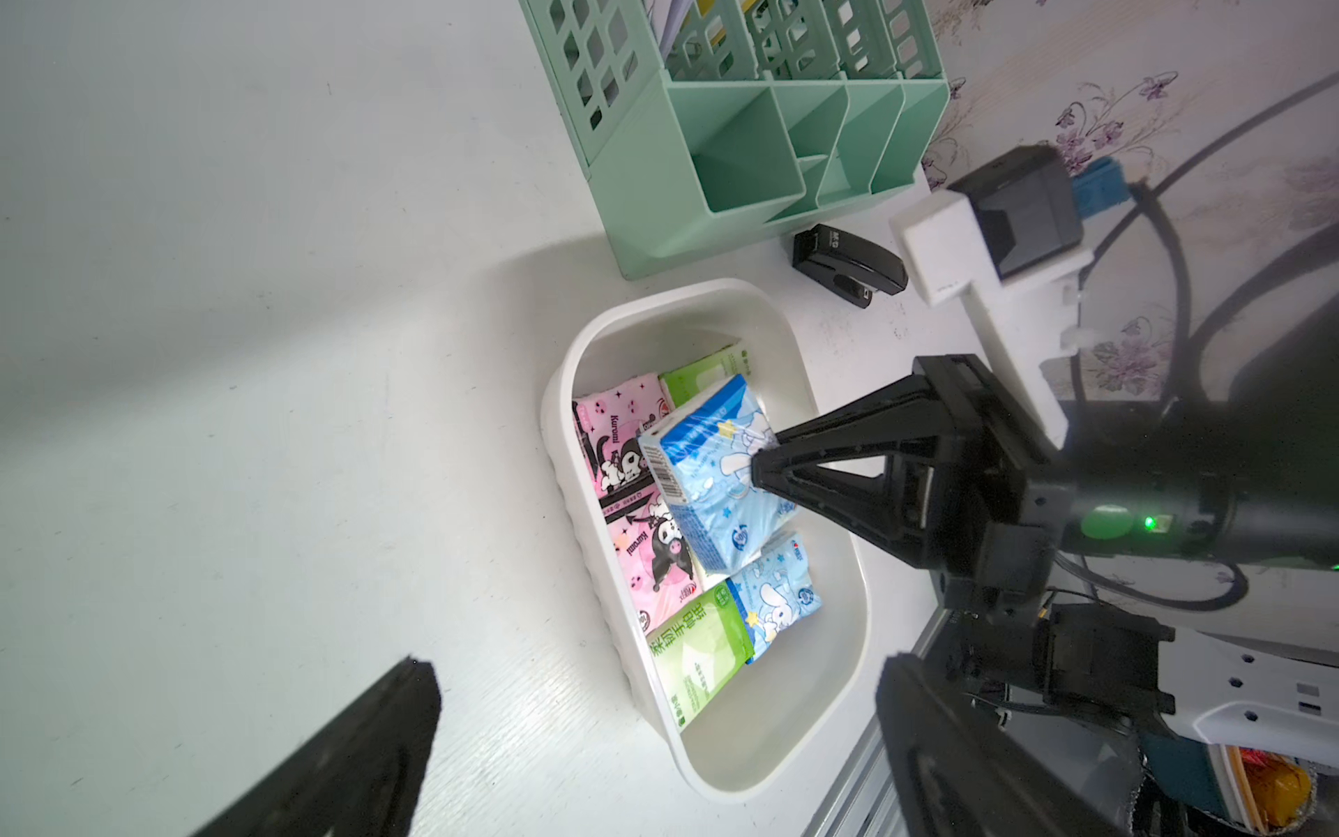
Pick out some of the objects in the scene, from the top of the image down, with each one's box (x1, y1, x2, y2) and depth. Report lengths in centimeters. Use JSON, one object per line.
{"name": "green desk organizer", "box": [521, 0, 949, 279], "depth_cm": 28.3}
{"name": "white power strip", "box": [891, 190, 1093, 448], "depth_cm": 15.5}
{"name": "black stapler", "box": [792, 224, 908, 308], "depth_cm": 39.5}
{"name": "green tissue pack", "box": [660, 341, 751, 408], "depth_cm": 28.1}
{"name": "pink tissue pack", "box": [573, 374, 701, 633], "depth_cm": 26.1}
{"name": "green tissue pack", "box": [649, 585, 753, 728], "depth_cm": 26.8}

